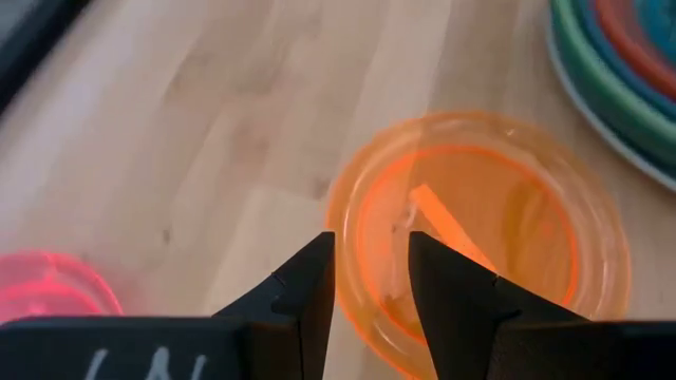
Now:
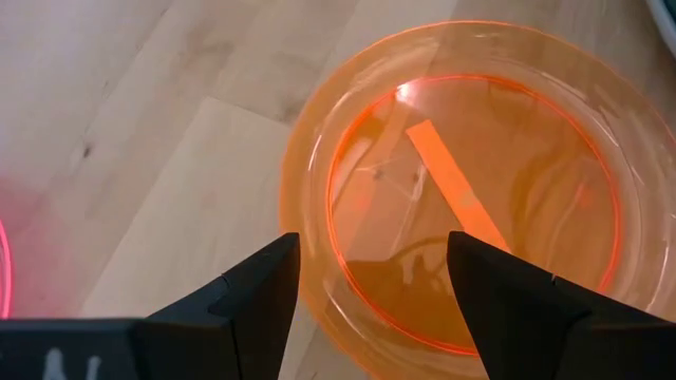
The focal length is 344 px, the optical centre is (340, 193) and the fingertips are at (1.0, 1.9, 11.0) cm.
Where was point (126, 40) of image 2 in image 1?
[186, 144]
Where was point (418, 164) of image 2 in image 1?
[422, 218]
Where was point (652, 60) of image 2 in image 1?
[575, 124]
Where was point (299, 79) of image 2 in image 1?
[324, 163]
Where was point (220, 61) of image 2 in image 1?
[260, 155]
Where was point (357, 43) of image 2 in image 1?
[363, 132]
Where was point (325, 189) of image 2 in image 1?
[357, 245]
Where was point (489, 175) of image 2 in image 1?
[477, 221]
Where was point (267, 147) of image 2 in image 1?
[307, 218]
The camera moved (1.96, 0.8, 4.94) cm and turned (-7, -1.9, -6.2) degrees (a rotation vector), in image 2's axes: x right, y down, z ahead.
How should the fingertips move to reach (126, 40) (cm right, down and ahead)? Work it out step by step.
In image 1: (186, 144)
Lens distortion: small
With the camera's turn undone = (186, 144) rotated by (7, 1.9, 6.2) degrees = (204, 85)
Shift in x = 204 − 126 = 78 px
Pixels from centre = 204 − 340 = -136 px
Depth = (focal length × move right − pixels from centre × move ahead) / shift = (344 × 1.96 − (-136) × 4.94) / 78 = (674.24 − (-671.84)) / 78 = 1346.08 / 78 = 17.3 cm
Right of the camera ≈ -11.0 cm
Down from the camera ≈ -7.8 cm
Offset = (right, down, depth) − fingertips = (-11.0, -7.8, 17.3) − (1.0, 1.9, 11.0) = (-12.0, -9.7, 6.3) cm
Is that point where the fingertips would close? no
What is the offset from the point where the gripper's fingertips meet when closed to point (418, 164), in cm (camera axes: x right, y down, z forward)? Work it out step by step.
In image 1: (422, 218)
Lens distortion: small
With the camera's turn undone = (422, 218) rotated by (7, 1.9, 6.2) degrees = (433, 185)
Shift in y = 185 − 164 = 21 px
Pixels from centre = 185 − 193 = -8 px
Depth = (focal length × move down − pixels from centre × move ahead) / shift = (344 × 0.8 − (-8) × 4.94) / 21 = (275.2 − (-39.52)) / 21 = 314.72 / 21 = 15.0 cm
Right of the camera = (x − centre x) × depth / focal length = (418 − 340) × 15.0 / 344 = 3.4 cm
Down from the camera = (y − centre y) × depth / focal length = (164 − 193) × 15.0 / 344 = -1.3 cm
Offset = (right, down, depth) − fingertips = (3.4, -1.3, 15.0) − (1.0, 1.9, 11.0) = (2.4, -3.2, 4.0) cm
Is that point where the fingertips would close? no
